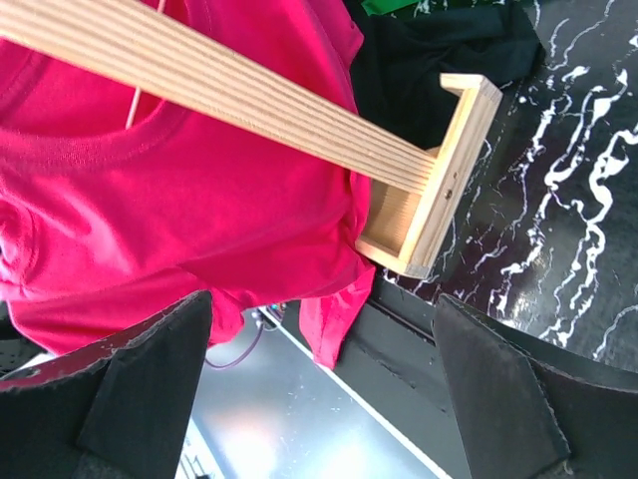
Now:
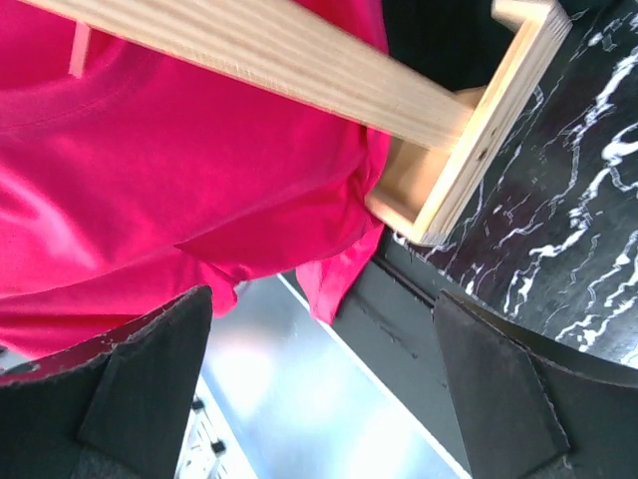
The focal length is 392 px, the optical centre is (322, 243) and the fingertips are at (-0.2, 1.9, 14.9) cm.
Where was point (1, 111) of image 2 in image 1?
[75, 150]
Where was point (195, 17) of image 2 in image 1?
[213, 84]
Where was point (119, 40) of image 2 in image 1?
[160, 100]
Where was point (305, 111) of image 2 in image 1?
[297, 159]
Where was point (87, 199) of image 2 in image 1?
[128, 218]
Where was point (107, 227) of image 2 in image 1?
[141, 240]
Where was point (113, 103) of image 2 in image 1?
[152, 147]
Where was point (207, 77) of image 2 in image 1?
[221, 128]
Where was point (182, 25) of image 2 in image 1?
[204, 89]
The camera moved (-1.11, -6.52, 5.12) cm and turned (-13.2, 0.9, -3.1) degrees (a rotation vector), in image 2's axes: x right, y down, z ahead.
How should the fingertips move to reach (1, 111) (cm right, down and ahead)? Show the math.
Match in image 1: (75, 150)
Lens distortion: small
Without the rotation = (75, 150) rotated by (13.2, -0.9, 3.1) degrees = (51, 30)
Shift in y = 30 - 111 = -81 px
Pixels from centre = 30 - 243 = -213 px
Depth = (focal length · move down - pixels from centre · move ahead) / shift = (392 · (-6.52) - (-213) · 5.12) / (-81) = (-2555.84 - (-1090.56)) / (-81) = -1465.28 / (-81) = 18.1 cm
Right of the camera ≈ -15.1 cm
Down from the camera ≈ -6.2 cm
Offset = (right, down, depth) - fingertips = (-15.1, -6.2, 18.1) - (-0.2, 1.9, 14.9) = (-14.9, -8.1, 3.2) cm
Would the fingertips close on that exact spot? no
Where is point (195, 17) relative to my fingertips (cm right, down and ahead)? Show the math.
Match in image 1: (213, 84)
Lens distortion: small
Without the rotation = (213, 84) rotated by (13.2, -0.9, 3.1) degrees = (204, -43)
Shift in y = -43 - 17 = -60 px
Pixels from centre = -43 - 243 = -286 px
Depth = (focal length · move down - pixels from centre · move ahead) / shift = (392 · (-6.52) - (-286) · 5.12) / (-60) = (-2555.84 - (-1464.32)) / (-60) = -1091.52 / (-60) = 18.2 cm
Right of the camera ≈ -6.0 cm
Down from the camera ≈ -10.6 cm
Offset = (right, down, depth) - fingertips = (-6.0, -10.6, 18.2) - (-0.2, 1.9, 14.9) = (-5.8, -12.5, 3.3) cm
Would the fingertips close on that exact spot? no
